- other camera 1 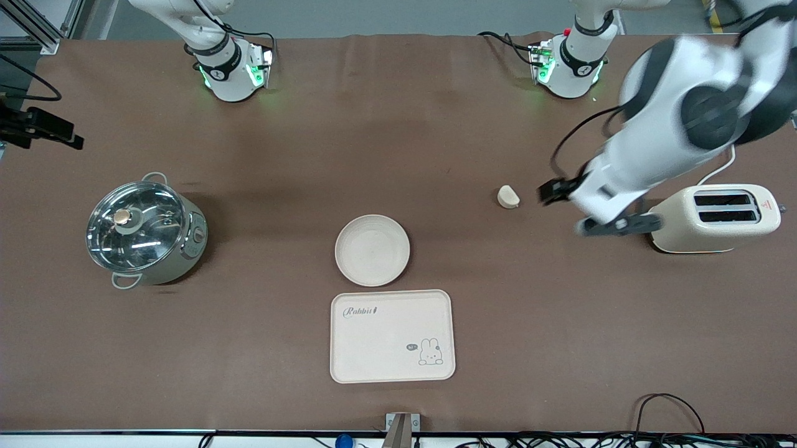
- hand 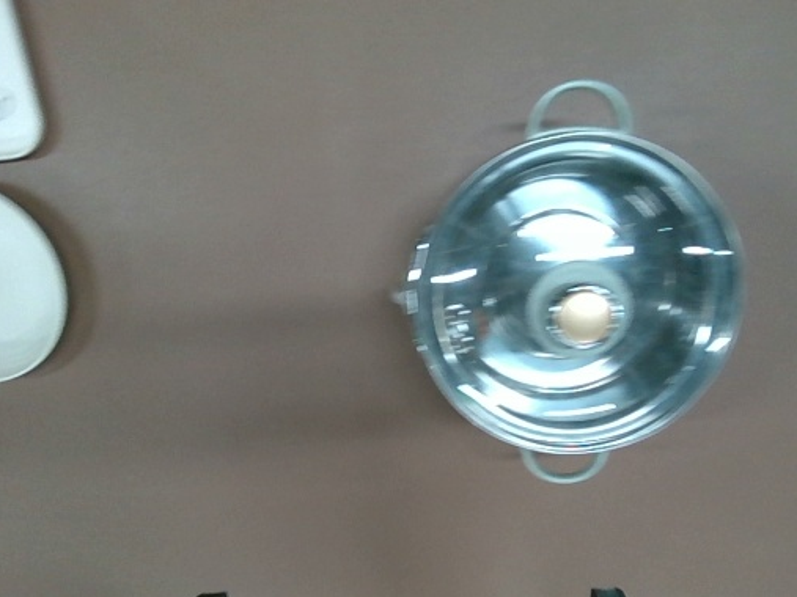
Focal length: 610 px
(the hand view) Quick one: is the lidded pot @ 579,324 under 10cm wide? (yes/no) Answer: no
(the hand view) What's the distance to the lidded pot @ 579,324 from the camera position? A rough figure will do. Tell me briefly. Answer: 40cm, roughly.
